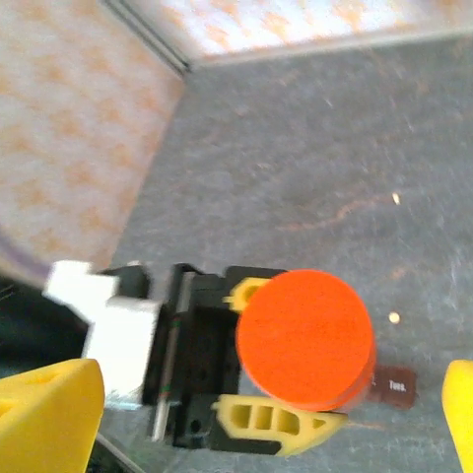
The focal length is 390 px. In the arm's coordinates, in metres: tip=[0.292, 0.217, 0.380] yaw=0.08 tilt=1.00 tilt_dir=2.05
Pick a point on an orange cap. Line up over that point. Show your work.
Orange cap: pixel (304, 334)
Where the gripper would land: (344, 387)
Gap right in the picture ≈ -0.012 m
Gap up in the picture ≈ 0.018 m
Picture right, in the arm's axes = (cos(yaw), sin(yaw)) = (cos(0.08), sin(0.08)) = (0.997, 0.080)
Picture up, in the arm's axes = (-sin(yaw), cos(yaw)) = (-0.080, 0.997)
Move = gap right · picture right + gap up · picture up = -0.012 · (0.997, 0.080) + 0.018 · (-0.080, 0.997) = (-0.013, 0.017) m
Goal = tip + move = (0.292, 0.217) + (-0.013, 0.017) = (0.279, 0.234) m
Distance to move = √((-0.013)² + 0.017²) = 0.021 m
Lined up before the move (within 0.02 m)? 0.021 ≥ 0.02, so no
